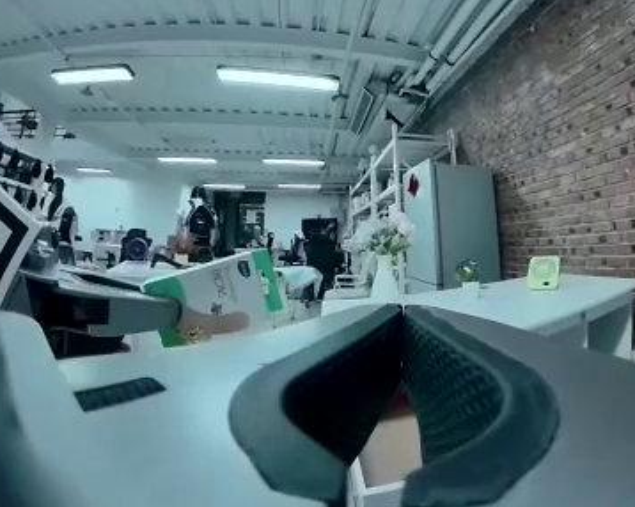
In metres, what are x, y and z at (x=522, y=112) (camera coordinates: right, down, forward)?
(1.325, -0.890, 1.241)

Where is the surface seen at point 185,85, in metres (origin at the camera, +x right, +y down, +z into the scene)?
(-1.971, -2.136, 3.255)

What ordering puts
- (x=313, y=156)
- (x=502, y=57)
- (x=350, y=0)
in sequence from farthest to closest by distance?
(x=313, y=156)
(x=350, y=0)
(x=502, y=57)

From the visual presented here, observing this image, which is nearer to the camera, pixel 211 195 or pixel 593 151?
pixel 593 151

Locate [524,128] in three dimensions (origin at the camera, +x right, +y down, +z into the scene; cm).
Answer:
(132.9, -77.4, 126.2)

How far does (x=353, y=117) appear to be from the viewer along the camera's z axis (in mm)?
3521

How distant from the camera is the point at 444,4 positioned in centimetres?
140.0

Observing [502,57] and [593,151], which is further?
[502,57]

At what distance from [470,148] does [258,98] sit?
305.9 cm

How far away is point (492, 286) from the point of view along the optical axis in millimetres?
1105

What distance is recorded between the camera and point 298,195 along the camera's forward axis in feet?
16.214

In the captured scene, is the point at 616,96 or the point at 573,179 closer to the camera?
the point at 616,96

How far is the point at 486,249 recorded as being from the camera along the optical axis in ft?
5.404

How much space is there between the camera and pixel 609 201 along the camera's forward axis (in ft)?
2.557

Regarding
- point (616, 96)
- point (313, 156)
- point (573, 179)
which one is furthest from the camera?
point (313, 156)

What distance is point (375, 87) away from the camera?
8.662 feet

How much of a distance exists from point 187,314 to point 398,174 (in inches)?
85.26

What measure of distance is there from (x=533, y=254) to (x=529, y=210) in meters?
0.301

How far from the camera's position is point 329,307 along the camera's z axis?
1.041 meters

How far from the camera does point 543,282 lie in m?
0.869

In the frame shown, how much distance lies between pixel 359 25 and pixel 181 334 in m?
2.614

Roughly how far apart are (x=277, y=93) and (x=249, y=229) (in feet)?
8.353

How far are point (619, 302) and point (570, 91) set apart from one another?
1.151 m
